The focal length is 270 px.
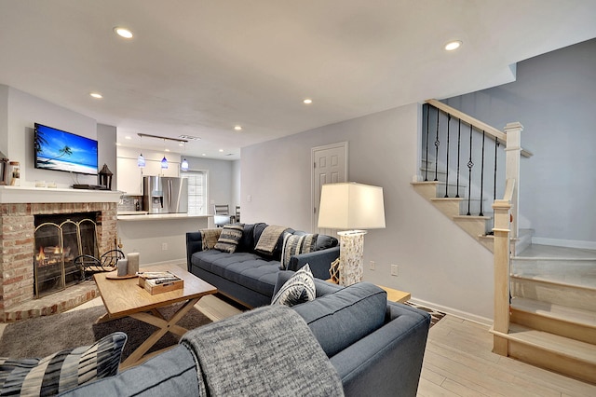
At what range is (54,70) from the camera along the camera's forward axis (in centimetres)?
255

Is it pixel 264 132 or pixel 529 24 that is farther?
pixel 264 132

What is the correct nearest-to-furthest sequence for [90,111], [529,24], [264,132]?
[529,24], [90,111], [264,132]

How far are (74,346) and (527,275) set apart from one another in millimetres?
4154

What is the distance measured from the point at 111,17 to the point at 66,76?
1.39m

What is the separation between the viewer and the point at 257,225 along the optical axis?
3945 millimetres

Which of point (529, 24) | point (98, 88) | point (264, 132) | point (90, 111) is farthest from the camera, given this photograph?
point (264, 132)

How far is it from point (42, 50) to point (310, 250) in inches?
115

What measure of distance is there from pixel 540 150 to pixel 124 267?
499 centimetres

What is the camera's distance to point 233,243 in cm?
379

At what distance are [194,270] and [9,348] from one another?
185 cm

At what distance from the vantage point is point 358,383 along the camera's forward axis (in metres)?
0.89

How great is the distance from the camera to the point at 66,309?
302 cm

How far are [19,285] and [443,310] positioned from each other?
15.3 feet

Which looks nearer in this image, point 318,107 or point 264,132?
point 318,107

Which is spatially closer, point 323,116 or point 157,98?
point 157,98

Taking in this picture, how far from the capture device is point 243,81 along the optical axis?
275 centimetres

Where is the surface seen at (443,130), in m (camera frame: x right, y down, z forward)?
(2.16, -1.01, 4.01)

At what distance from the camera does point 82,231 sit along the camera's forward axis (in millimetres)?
3807

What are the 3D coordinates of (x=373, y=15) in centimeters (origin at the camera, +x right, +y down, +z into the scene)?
(49, -118, 175)

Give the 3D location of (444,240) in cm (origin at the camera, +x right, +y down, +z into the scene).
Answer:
(168, 48, 310)

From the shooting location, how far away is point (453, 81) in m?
2.72

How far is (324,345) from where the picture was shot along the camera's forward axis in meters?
0.94
